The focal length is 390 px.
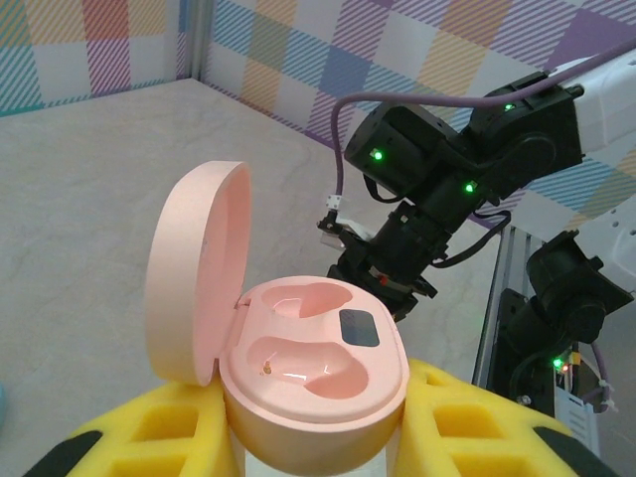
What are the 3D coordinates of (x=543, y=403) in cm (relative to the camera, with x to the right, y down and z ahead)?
(24.3, 17.3, 40.6)

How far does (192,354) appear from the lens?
0.063 meters

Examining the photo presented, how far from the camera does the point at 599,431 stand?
41.2cm

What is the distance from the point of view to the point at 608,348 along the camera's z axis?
0.525 m

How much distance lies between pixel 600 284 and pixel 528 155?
175 millimetres

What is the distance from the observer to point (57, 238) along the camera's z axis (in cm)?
40.9

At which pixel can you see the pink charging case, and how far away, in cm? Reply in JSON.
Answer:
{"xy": [297, 422], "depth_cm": 6.4}

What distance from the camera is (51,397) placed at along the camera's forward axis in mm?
293

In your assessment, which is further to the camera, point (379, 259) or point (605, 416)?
point (605, 416)

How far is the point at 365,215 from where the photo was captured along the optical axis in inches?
24.21

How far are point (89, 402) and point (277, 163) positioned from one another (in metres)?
0.459

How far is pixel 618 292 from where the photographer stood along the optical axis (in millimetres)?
366

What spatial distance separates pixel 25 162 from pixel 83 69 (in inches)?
10.05

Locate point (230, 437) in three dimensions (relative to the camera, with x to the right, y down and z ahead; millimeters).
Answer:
(-15, 35, 69)

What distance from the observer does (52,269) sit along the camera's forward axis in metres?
0.379

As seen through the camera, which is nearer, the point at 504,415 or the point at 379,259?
the point at 504,415

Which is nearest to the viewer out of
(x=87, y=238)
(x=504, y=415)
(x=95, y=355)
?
(x=504, y=415)

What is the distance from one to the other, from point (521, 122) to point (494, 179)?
0.044 m
